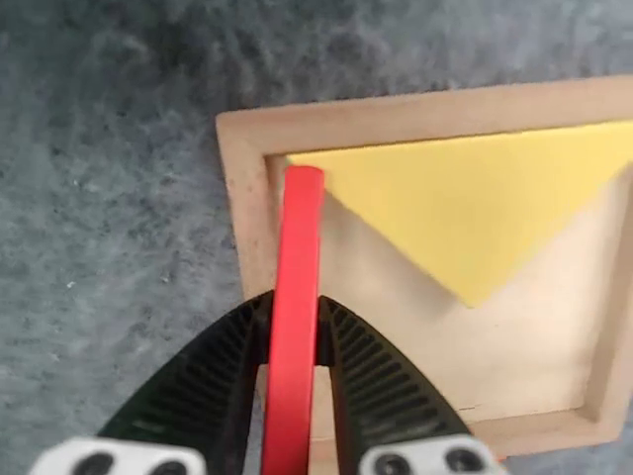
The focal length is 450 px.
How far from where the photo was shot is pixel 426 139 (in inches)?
4.59

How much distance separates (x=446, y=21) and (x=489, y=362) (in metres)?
0.11

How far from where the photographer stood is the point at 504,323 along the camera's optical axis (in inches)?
5.81

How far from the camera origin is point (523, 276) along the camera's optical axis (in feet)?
0.47

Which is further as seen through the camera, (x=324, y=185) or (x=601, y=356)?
(x=601, y=356)

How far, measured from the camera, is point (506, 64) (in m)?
0.12

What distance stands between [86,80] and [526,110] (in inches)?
4.28

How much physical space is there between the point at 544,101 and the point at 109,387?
0.15 meters

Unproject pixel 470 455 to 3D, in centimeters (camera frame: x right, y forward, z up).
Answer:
(2.6, 7.5, -3.7)

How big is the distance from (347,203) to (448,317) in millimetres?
55

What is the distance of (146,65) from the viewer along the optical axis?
0.349 feet

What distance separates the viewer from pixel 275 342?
0.337ft

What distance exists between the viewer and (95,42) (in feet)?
0.34

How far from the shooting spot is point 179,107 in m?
0.11

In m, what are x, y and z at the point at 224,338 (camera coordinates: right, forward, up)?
(-0.020, 0.105, -0.025)

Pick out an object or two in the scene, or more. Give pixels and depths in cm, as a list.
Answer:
- wooden tray (239, 212): 11.6 cm
- yellow triangle (465, 203): 12.2 cm

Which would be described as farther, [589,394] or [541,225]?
[589,394]
